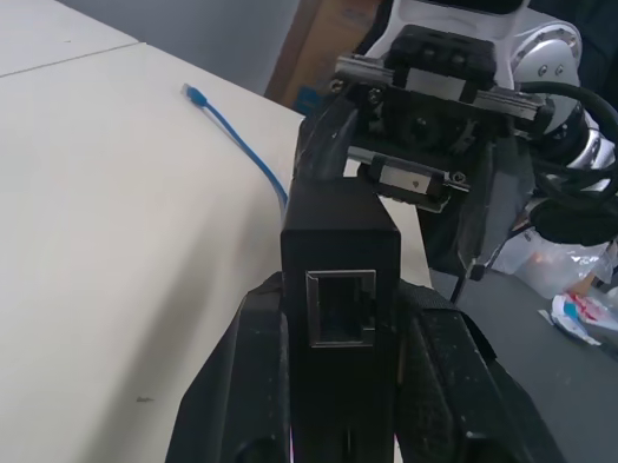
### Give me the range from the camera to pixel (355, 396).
~0.081 metres

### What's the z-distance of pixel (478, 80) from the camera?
~0.154 metres

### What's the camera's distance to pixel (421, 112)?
~0.166 metres

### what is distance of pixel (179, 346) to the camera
~0.220 metres

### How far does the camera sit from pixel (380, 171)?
~0.180 metres

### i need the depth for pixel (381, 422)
~0.082 metres

